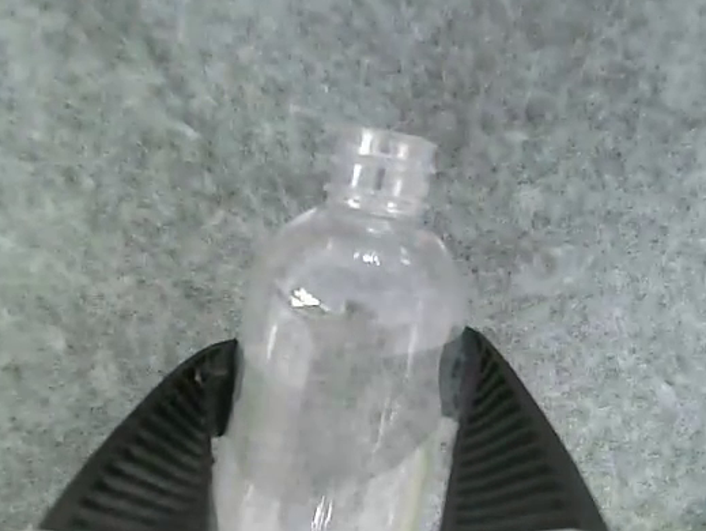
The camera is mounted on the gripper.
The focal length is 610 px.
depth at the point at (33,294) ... 16.8 centimetres
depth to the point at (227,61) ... 15.6 centimetres
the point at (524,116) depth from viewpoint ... 16.8 centimetres
